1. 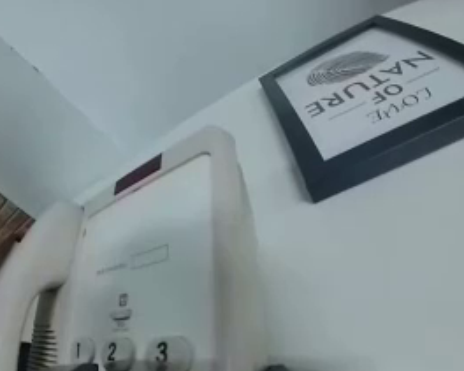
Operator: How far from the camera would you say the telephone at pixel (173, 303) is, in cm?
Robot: 7.8
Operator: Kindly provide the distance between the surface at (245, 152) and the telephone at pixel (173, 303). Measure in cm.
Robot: 18.2
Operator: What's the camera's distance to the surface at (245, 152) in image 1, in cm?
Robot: 24.5
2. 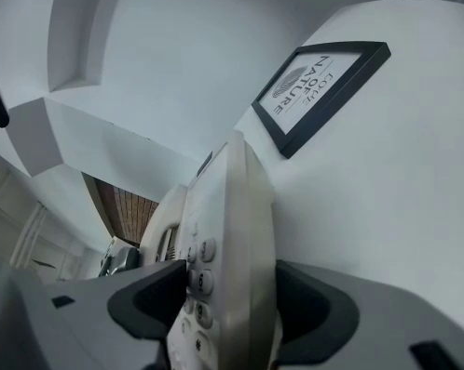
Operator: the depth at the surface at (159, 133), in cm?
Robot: 40.2
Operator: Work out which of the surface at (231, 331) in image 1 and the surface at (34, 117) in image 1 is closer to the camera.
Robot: surface at (231, 331) in image 1
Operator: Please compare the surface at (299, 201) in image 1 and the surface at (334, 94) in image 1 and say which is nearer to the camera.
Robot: surface at (299, 201) in image 1
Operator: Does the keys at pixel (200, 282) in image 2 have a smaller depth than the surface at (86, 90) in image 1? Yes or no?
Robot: Yes.
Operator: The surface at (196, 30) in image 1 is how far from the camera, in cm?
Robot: 33.3
